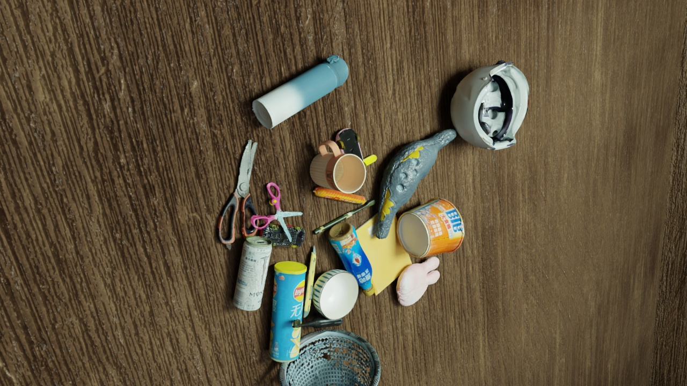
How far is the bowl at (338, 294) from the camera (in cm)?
116.0
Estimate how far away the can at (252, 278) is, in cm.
101.2
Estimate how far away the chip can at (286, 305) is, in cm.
108.7
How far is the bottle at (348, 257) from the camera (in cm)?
118.7
